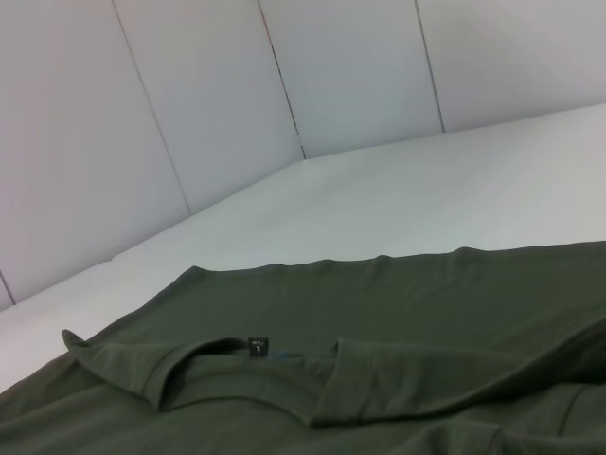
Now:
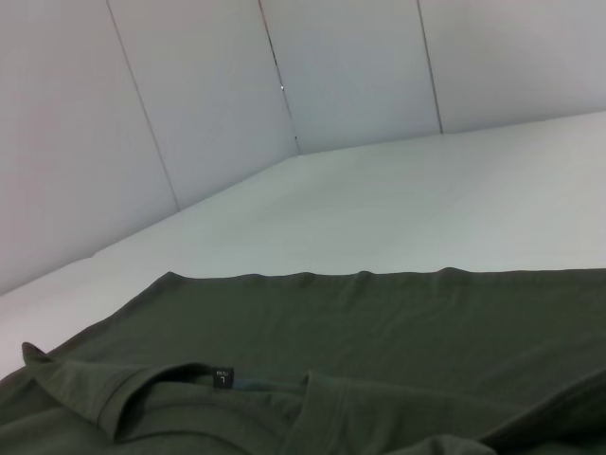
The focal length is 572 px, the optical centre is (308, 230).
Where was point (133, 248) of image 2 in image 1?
[152, 250]
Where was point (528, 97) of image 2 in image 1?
[528, 93]
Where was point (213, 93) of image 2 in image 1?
[222, 101]
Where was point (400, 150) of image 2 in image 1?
[405, 149]
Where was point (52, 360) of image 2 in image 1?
[91, 346]
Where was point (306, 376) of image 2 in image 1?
[335, 344]
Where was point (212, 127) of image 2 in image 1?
[222, 134]
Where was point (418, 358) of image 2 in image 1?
[439, 323]
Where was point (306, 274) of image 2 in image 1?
[326, 261]
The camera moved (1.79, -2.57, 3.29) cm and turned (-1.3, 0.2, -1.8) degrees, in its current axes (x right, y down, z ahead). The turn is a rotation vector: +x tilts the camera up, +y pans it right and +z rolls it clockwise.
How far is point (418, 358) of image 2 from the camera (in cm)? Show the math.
Same point in image 1: (439, 323)
Lens distortion: small
Without the rotation = (439, 323) rotated by (1.3, -0.2, 1.8) degrees = (434, 314)
Shift in y = 314 - 358 = -44 px
Pixels from centre = 314 - 230 = 84 px
Depth = (focal length * move down - pixels from centre * move ahead) / shift = (572 * (-2.57) - 84 * 3.29) / (-44) = (-1470.04 - 276.36) / (-44) = -1746.4 / (-44) = 39.7 cm
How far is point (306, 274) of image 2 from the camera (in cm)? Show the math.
Same point in image 1: (326, 261)
Lens distortion: small
Without the rotation = (326, 261) rotated by (1.3, -0.2, 1.8) degrees = (323, 249)
Shift in y = 249 - 274 = -25 px
Pixels from centre = 249 - 230 = 19 px
Depth = (focal length * move down - pixels from centre * move ahead) / shift = (572 * (-2.57) - 19 * 3.29) / (-25) = (-1470.04 - 62.51) / (-25) = -1532.55 / (-25) = 61.3 cm
